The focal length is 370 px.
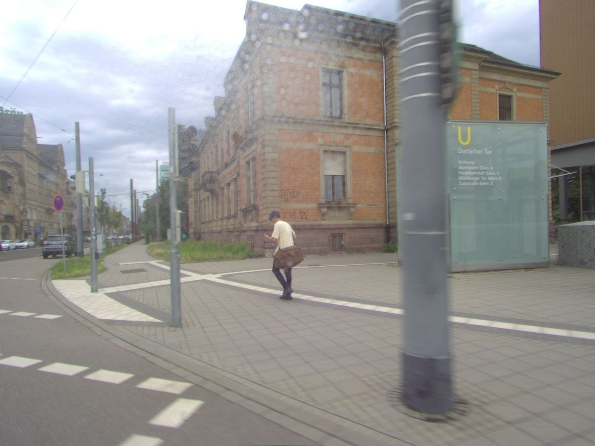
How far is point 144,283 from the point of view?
10283 mm

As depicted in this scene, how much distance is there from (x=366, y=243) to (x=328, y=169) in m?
4.25

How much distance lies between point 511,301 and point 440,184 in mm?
4891

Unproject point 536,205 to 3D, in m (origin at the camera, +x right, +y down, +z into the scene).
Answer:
(7.11, -0.50, 11.29)

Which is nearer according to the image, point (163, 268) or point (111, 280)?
point (111, 280)

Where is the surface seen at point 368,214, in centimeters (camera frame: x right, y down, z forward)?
(379, -45, 1984)

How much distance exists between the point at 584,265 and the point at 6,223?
76020mm

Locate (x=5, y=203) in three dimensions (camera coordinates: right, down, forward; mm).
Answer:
(-50926, -3266, 61180)

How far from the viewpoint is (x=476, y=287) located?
27.1 ft

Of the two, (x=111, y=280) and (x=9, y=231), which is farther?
(x=9, y=231)

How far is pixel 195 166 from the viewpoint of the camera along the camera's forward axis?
5.65 metres

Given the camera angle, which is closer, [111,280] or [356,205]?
[111,280]

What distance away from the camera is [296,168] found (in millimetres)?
18242

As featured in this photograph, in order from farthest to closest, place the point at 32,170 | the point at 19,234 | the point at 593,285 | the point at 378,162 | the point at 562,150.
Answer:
the point at 32,170
the point at 19,234
the point at 562,150
the point at 378,162
the point at 593,285

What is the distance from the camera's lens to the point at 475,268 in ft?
35.2

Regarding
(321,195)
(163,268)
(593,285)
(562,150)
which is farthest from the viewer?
(562,150)

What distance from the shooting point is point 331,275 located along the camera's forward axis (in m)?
10.8

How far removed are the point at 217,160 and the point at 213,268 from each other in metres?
23.5

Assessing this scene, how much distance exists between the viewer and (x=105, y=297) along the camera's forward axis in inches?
331

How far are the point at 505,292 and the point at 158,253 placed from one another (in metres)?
18.4

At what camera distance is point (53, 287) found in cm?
1031

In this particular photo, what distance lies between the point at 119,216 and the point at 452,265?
5059 centimetres

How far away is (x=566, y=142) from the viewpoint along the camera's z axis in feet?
105
